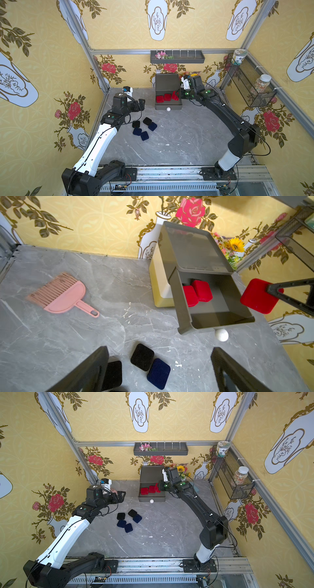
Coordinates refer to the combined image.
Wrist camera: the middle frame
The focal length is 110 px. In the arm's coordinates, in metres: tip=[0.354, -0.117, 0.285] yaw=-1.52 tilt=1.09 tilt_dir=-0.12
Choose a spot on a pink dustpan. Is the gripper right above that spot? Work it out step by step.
Pink dustpan: pixel (62, 296)
Spot straight below the gripper: (128, 364)
Error right in the image ≈ -0.229 m
Error up in the image ≈ 0.171 m
Image right, in the arm's axes = (cos(yaw), sin(yaw)) = (cos(-1.52), sin(-1.52)) = (0.051, -0.999)
Image up, in the arm's axes = (-sin(yaw), cos(yaw)) = (0.999, 0.051)
Move = error right * image right + error up * image up = -0.229 * (0.051, -0.999) + 0.171 * (0.999, 0.051) = (0.159, 0.237) m
Target = tip + move = (0.354, -0.117) + (0.159, 0.237) = (0.513, 0.120) m
Distance to move = sqrt(0.159^2 + 0.237^2) = 0.285 m
Lined up (within 0.02 m)? 0.285 >= 0.02, so no
